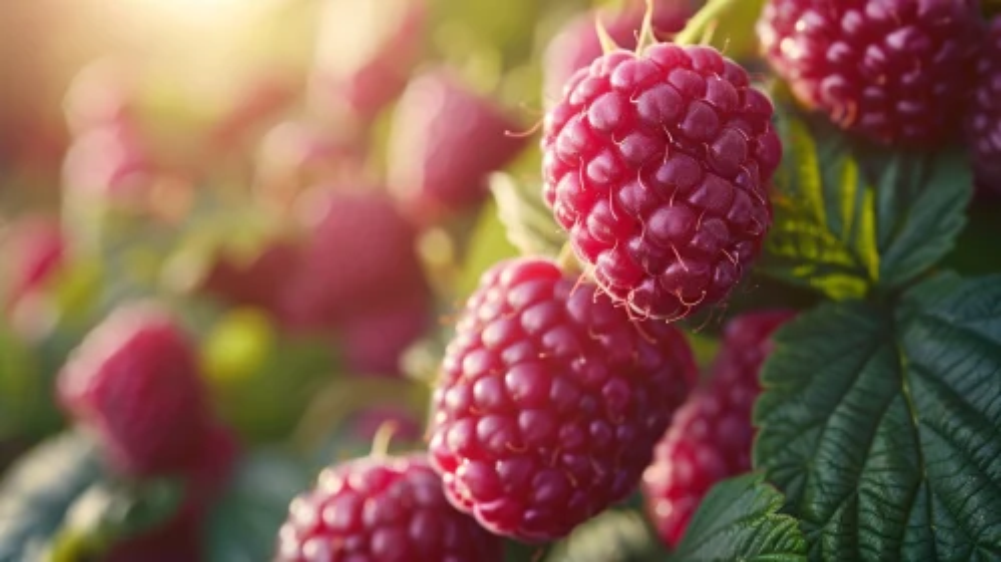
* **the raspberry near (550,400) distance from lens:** 146 millimetres
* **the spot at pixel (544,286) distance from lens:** 148 millimetres
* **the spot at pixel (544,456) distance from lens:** 147 millimetres
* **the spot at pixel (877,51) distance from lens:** 146 millimetres
